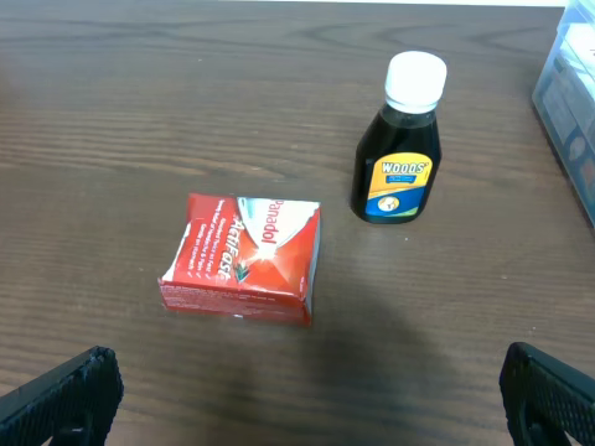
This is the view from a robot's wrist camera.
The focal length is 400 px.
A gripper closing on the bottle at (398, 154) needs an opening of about 1.7 inches.
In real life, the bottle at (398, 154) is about 4.4 inches long.
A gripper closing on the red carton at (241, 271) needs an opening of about 3.0 inches.
